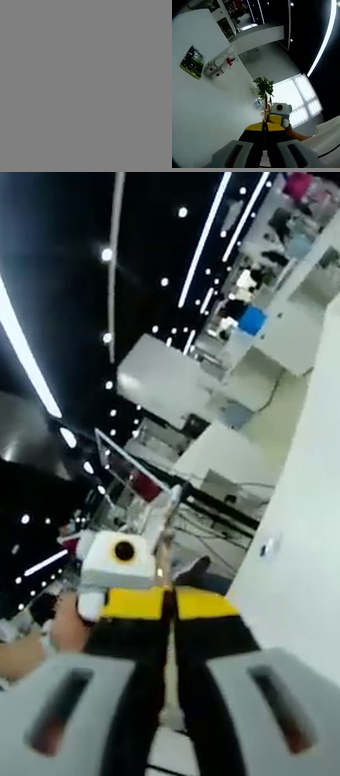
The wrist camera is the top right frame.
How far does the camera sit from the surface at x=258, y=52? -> 11.1 feet
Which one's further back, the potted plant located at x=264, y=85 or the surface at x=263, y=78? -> the surface at x=263, y=78
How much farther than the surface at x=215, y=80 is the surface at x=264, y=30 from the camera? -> 5.8 feet
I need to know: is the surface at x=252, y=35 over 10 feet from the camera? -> no
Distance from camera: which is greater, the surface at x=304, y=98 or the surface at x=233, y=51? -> the surface at x=304, y=98
